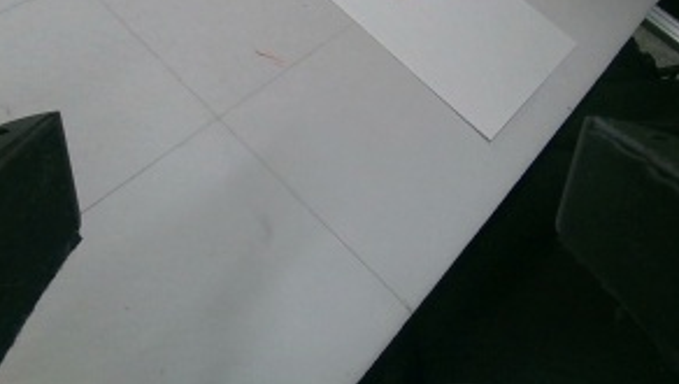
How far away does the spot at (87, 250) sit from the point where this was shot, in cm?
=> 16.3 cm
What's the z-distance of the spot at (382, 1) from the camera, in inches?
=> 10.5 in
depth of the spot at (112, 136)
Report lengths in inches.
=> 7.2 in
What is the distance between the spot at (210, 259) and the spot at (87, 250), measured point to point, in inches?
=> 1.6 in
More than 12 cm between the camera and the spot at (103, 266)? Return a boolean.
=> true
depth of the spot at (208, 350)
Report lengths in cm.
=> 16.4 cm
